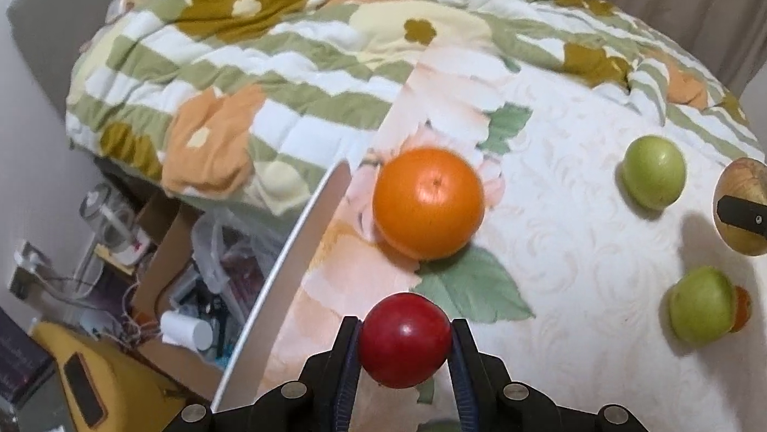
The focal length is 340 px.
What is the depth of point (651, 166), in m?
0.19
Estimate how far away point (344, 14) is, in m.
0.57
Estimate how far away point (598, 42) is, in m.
0.64
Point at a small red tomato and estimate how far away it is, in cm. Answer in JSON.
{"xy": [406, 348], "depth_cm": 10.0}
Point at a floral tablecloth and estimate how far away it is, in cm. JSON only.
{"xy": [573, 323], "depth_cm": 17.7}
